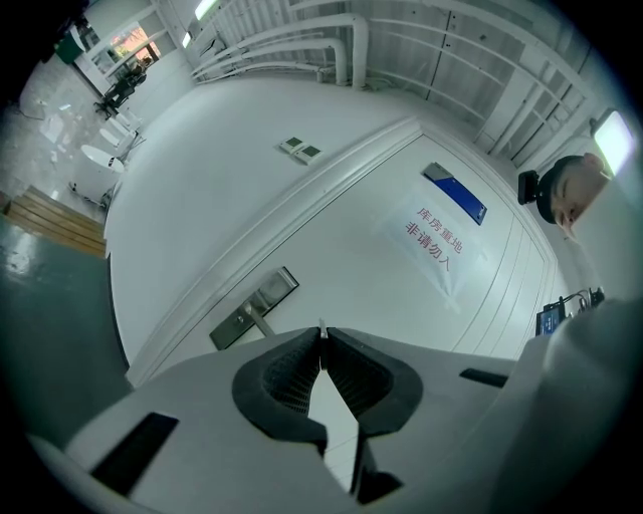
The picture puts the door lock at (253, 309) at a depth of thirty-four centimetres.
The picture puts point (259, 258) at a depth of forty-three centimetres.
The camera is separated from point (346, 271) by forty centimetres.
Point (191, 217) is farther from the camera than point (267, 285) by twelve centimetres.
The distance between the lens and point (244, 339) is thirty-eight centimetres.
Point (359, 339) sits eight centimetres from the camera.
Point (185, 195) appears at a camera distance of fifty-seven centimetres.
